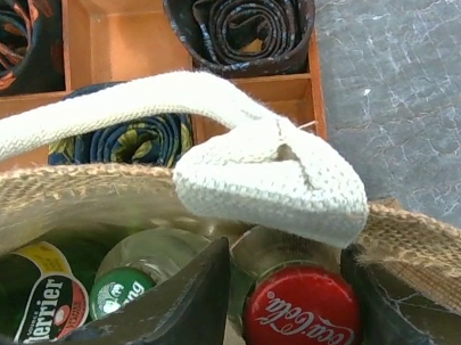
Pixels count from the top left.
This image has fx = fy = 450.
If a point cloud filter discards everything beyond a cutoff distance, which of the Perrier bottle @ (25, 294) or the red cap @ (302, 319) could survive while the other is cut?
=> the red cap
Measured horizontally, which is nearer the left border of the photo: the Perrier bottle @ (25, 294) or the red cap @ (302, 319)?
=> the Perrier bottle
If you faced the camera, which of your ears, left or right, would be farther from the red cap @ (302, 319)?
=> right
A robot must reject the incorrect claim about distance to the camera. Which does it reject: the red cap @ (302, 319) is nearer or the Perrier bottle @ (25, 294) is nearer?
=> the Perrier bottle is nearer
With the camera turning leftward, would whatever is at the centre of the current view leave the shot earlier or later than the Perrier bottle @ (25, 294)?
=> earlier
